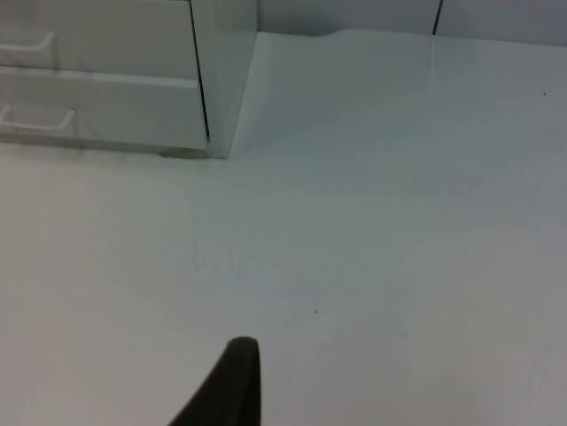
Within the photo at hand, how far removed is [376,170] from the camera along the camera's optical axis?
562 millimetres

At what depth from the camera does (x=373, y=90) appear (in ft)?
2.142

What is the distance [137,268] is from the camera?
0.478 meters

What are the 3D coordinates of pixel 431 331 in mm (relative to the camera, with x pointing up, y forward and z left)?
(-96, 438, -119)

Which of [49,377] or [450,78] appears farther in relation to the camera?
[450,78]

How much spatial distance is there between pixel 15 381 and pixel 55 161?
24.3cm

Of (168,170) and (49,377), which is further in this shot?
(168,170)

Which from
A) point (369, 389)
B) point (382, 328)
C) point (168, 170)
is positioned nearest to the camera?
point (369, 389)

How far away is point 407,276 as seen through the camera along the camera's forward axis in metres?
0.474

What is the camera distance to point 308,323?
0.443 meters

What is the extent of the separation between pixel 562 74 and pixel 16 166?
0.638 meters

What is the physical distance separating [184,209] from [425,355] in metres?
0.256

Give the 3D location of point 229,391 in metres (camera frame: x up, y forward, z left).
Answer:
(-0.030, 0.092, 0.009)

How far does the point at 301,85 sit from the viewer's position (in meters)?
0.660

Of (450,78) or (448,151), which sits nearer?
(448,151)

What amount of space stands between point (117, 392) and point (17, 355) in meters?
0.089

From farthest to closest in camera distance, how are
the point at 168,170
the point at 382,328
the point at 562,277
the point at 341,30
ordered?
the point at 341,30, the point at 168,170, the point at 562,277, the point at 382,328

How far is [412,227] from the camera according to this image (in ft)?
1.676

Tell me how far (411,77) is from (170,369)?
0.452 m

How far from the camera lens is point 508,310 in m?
0.452

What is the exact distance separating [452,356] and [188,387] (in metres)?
0.205

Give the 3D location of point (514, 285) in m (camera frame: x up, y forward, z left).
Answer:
(-0.062, 0.468, -0.198)

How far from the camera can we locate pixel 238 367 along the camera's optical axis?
100 millimetres
